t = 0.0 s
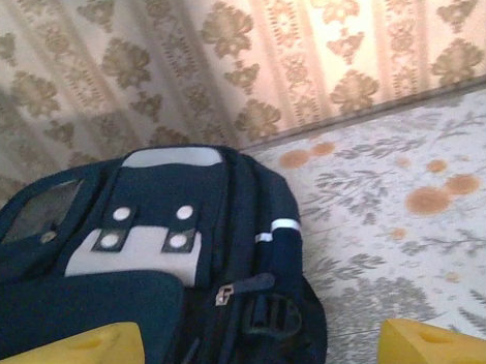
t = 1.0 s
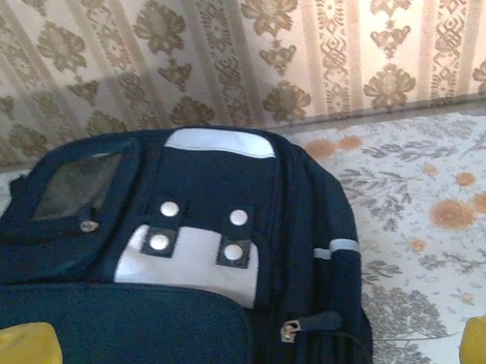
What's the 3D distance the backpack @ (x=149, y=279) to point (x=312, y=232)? 14 centimetres
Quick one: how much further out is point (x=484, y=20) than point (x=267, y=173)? 10 centimetres
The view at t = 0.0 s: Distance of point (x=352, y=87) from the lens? 56 centimetres
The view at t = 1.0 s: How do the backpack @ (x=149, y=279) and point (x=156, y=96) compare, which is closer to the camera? the backpack @ (x=149, y=279)
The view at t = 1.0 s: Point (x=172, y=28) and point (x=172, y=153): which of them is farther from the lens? point (x=172, y=28)
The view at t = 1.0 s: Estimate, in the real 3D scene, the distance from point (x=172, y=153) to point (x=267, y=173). 9 centimetres
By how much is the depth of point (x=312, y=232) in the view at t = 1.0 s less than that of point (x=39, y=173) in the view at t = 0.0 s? 30 centimetres
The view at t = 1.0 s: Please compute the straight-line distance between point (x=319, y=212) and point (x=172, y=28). 31 centimetres
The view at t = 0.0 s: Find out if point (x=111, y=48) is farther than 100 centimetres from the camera nope
